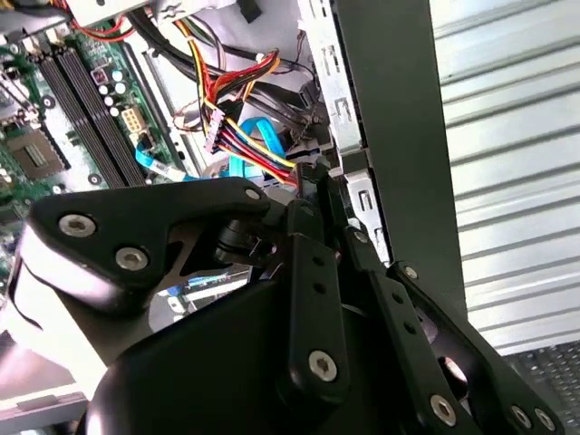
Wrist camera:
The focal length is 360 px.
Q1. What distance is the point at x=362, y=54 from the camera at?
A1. 14.8 centimeters

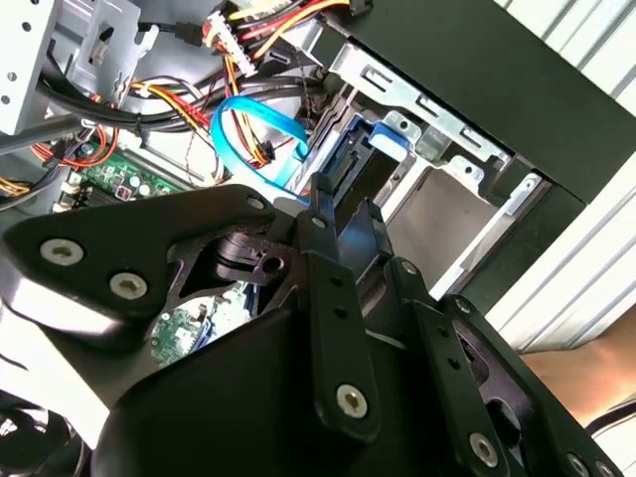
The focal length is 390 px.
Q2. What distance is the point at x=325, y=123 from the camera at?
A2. 24.2 centimeters

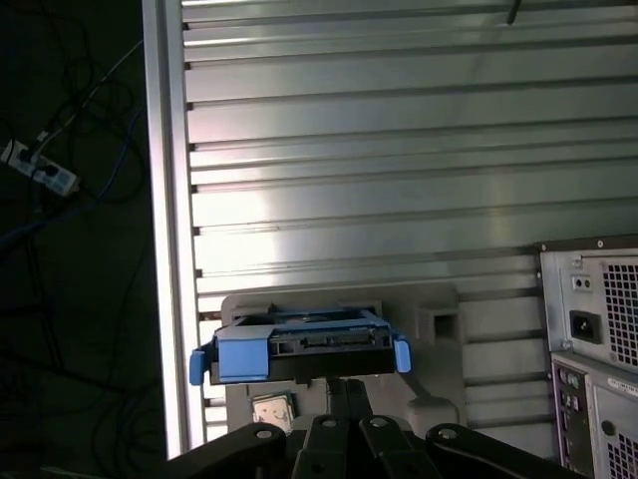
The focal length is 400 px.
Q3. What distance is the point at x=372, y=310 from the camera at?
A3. 32.7 centimeters

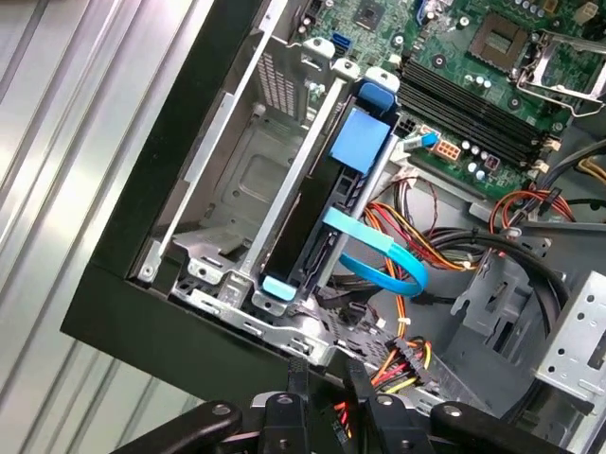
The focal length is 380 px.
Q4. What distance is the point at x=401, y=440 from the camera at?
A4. 8.8 centimeters

